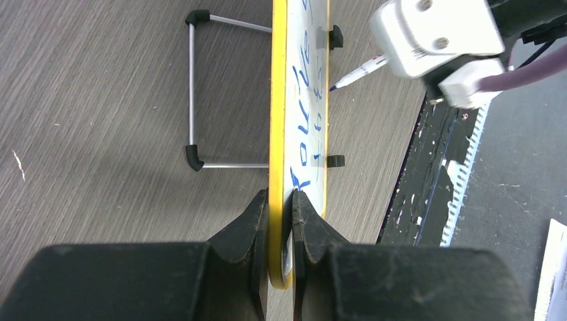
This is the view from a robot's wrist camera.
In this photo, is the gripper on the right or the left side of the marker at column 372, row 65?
left
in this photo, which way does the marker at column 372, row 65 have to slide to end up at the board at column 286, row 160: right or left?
left
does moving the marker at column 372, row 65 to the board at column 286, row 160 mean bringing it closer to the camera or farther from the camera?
closer
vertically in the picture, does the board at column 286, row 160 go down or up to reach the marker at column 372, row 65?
up
